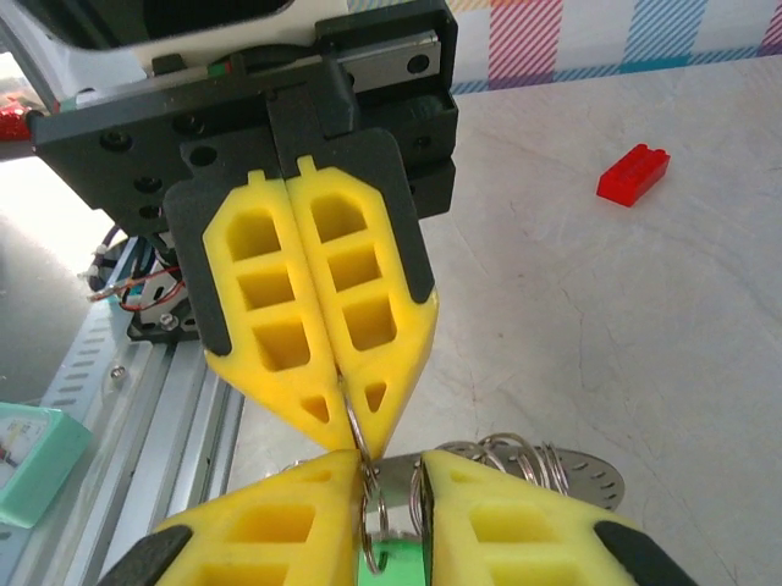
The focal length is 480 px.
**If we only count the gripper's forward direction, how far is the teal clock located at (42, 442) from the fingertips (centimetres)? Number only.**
14.0

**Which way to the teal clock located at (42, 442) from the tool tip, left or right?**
left

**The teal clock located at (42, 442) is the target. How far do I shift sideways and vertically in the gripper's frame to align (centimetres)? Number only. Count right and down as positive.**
(-20.1, 12.6)

